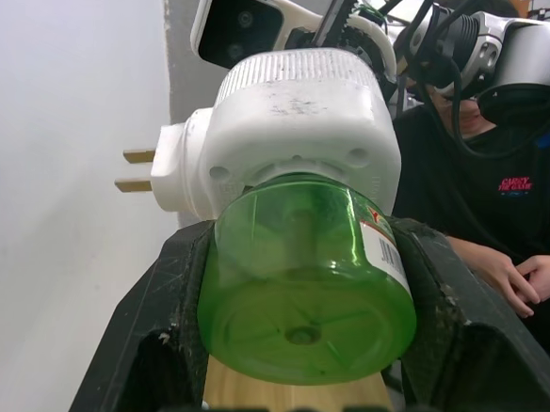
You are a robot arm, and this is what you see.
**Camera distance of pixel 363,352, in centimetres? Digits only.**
7.9

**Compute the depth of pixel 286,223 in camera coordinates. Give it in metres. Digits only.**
0.073

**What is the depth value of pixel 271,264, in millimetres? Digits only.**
67

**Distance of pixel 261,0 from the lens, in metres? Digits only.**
0.185

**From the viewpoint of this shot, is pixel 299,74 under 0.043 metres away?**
No

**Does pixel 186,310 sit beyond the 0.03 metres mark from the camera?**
Yes

